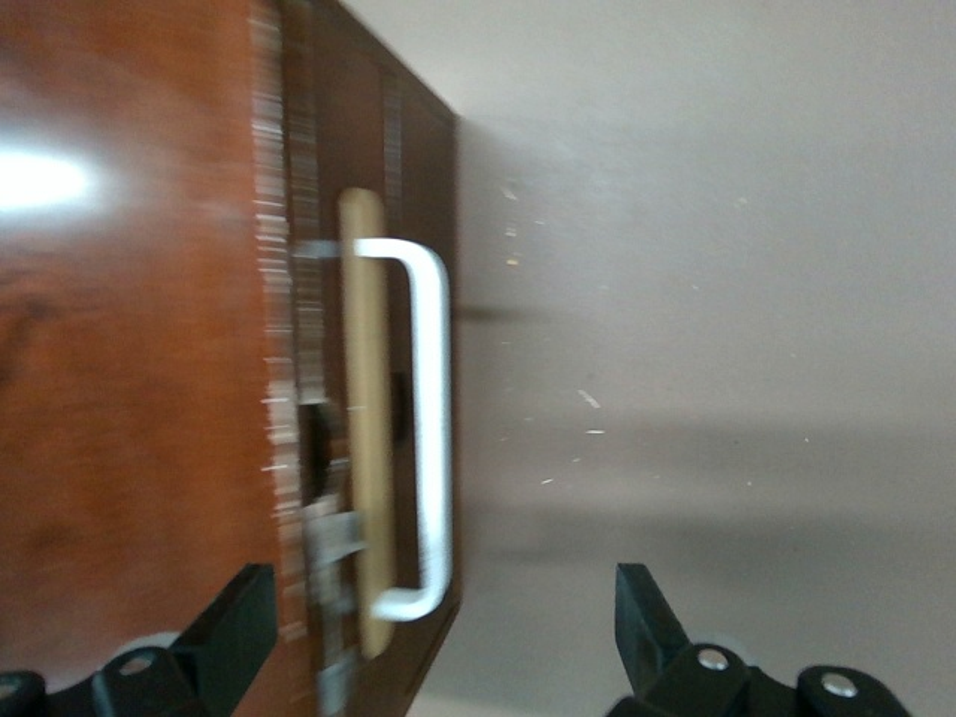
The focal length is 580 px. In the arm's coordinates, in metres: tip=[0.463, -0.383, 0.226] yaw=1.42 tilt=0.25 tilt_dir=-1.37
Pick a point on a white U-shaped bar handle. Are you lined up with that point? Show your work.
White U-shaped bar handle: at (399, 604)
Where the gripper would land: (549, 398)
Gap right in the picture ≈ -0.044 m
Gap up in the picture ≈ -0.053 m
Picture right, in the arm's axes = (cos(yaw), sin(yaw)) = (cos(1.42), sin(1.42)) = (0.150, 0.989)
Picture up, in the arm's axes = (-sin(yaw), cos(yaw)) = (-0.989, 0.150)
Move = gap right · picture right + gap up · picture up = -0.044 · (0.150, 0.989) + (-0.053) · (-0.989, 0.150) = (0.046, -0.051) m
Goal = tip + move = (0.463, -0.383) + (0.046, -0.051) = (0.509, -0.434) m
Length of the move = √(0.046² + (-0.051)²) = 0.069 m
Lined up (within 0.02 m)? 0.069 ≥ 0.02, so no
